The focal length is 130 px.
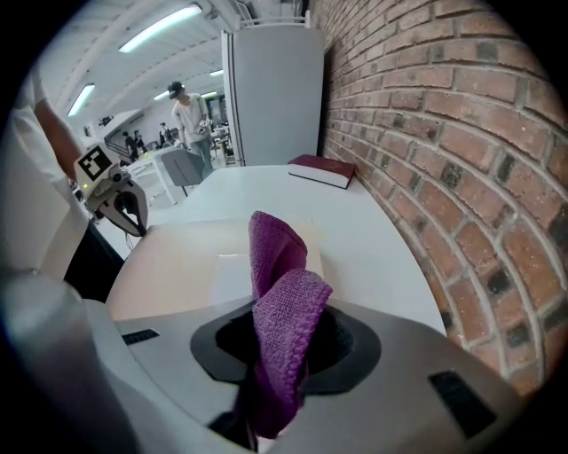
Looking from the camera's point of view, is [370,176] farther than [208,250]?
Yes

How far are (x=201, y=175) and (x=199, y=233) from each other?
4.521 feet

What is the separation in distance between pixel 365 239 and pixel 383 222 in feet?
0.330

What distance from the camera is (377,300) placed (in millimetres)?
172

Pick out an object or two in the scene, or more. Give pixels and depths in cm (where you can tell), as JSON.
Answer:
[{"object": "brick wall", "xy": [461, 160]}, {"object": "cloth", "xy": [280, 311], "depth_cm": 6.0}, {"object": "pale board", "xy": [178, 267], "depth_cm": 14.9}, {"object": "white table", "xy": [373, 240], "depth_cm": 25.7}, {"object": "dark red book", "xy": [321, 171], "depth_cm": 41.8}]

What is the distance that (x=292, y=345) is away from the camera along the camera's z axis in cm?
5.0

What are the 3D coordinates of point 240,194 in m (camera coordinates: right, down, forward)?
(-0.135, -0.103, 0.389)

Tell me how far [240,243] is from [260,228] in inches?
4.10

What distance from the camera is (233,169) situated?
0.550 m

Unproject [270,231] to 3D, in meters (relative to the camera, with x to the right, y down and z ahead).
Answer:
(-0.010, 0.002, 0.084)

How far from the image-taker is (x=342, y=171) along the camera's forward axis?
1.350 ft

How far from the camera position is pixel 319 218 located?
0.307 metres

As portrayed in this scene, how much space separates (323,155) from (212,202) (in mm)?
895

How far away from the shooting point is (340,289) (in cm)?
18.9

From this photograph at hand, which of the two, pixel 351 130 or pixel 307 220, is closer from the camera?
pixel 307 220

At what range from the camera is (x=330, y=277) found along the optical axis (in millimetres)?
202

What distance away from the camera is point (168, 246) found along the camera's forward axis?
0.173 metres
